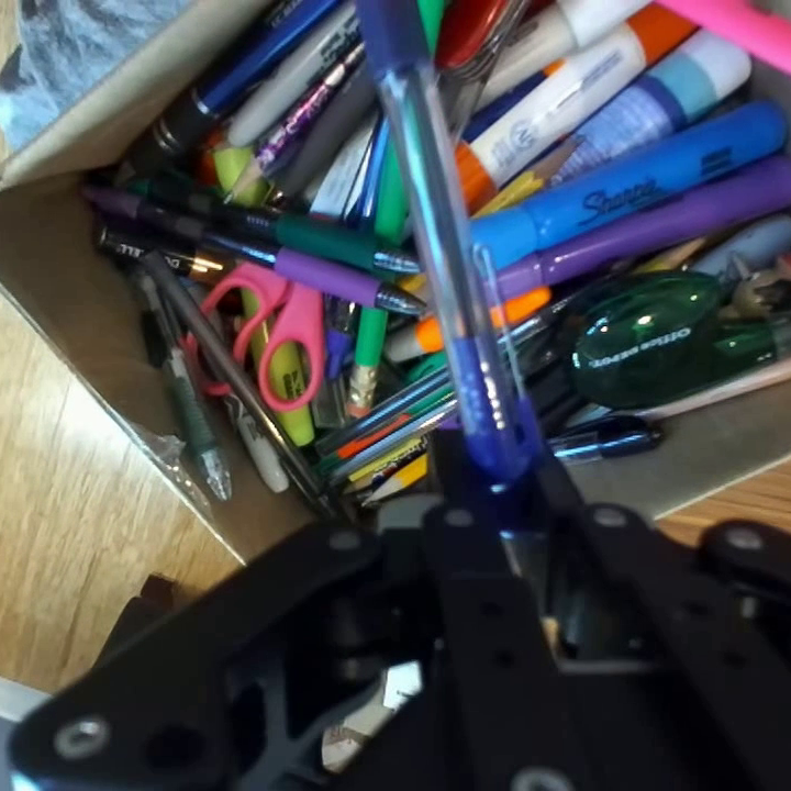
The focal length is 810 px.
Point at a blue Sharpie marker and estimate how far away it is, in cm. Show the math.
Location: (630, 181)
Edge pixels: (617, 158), (640, 210)
Size in the image = √((640 − 617)² + (210 − 158)²) = 57 px
Real size ≈ 1.8 cm
Depth = focal length × real size ÷ size in the image = 810 × 1.8 ÷ 57 = 25.6 cm
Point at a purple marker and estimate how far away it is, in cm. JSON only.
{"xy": [650, 226], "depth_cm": 26.2}
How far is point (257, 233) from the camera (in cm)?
27.6
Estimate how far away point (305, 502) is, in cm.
32.1
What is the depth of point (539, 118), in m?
0.260
